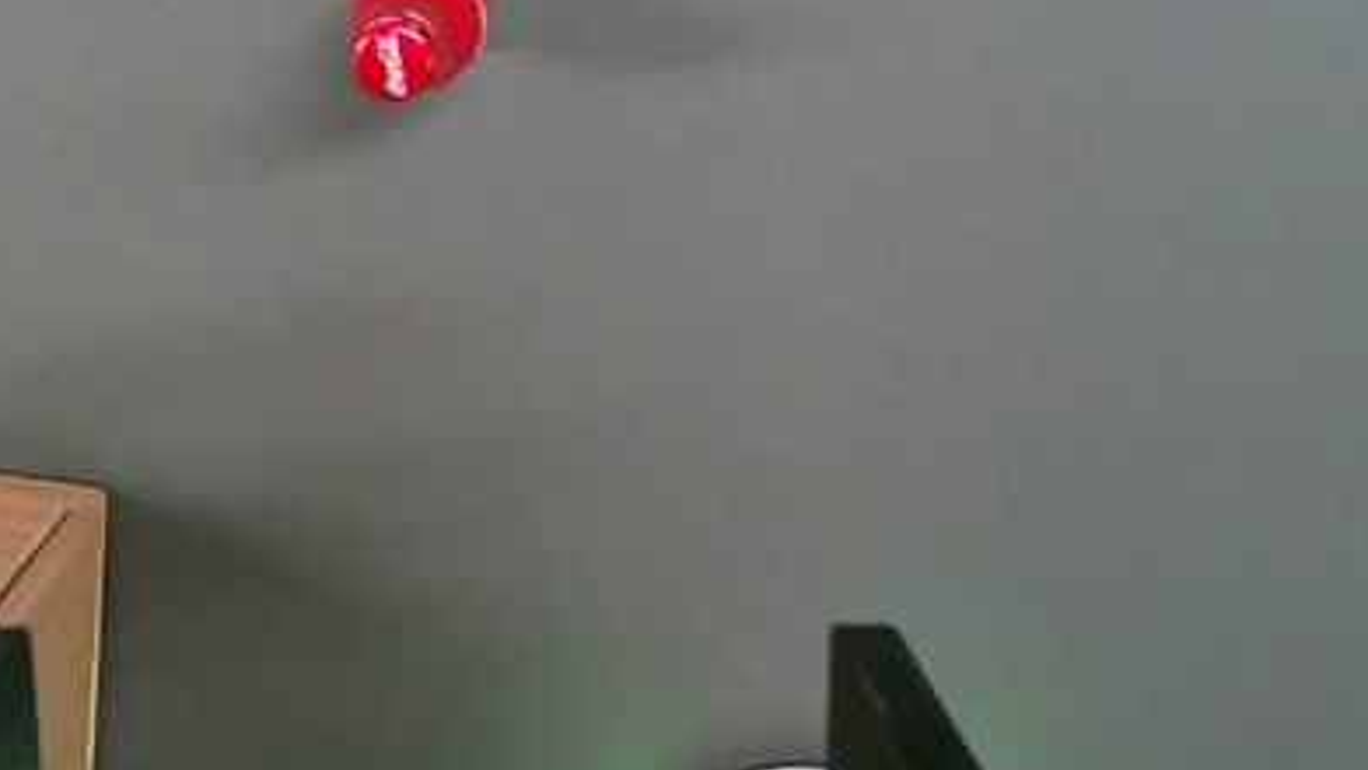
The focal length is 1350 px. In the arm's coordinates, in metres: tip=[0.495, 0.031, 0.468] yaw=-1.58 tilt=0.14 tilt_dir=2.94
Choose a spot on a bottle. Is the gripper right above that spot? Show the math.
Bottle: pixel (421, 8)
Where the gripper would land: (512, 29)
Offset right in the picture ~ -0.027 m
Offset up in the picture ~ 0.029 m
Picture right, in the arm's axes = (cos(yaw), sin(yaw)) = (cos(-1.58), sin(-1.58)) = (-0.009, -1.000)
Picture up, in the arm's axes = (-sin(yaw), cos(yaw)) = (1.000, -0.009)
Move = offset right * picture right + offset up * picture up = -0.027 * (-0.009, -1.000) + 0.029 * (1.000, -0.009) = (0.029, 0.027) m
Target = tip + move = (0.495, 0.031) + (0.029, 0.027) = (0.524, 0.058) m
Length of the move = sqrt(0.029**2 + 0.027**2) = 0.040 m
Lined up (within 0.02 m)? 0.040 >= 0.02, so no
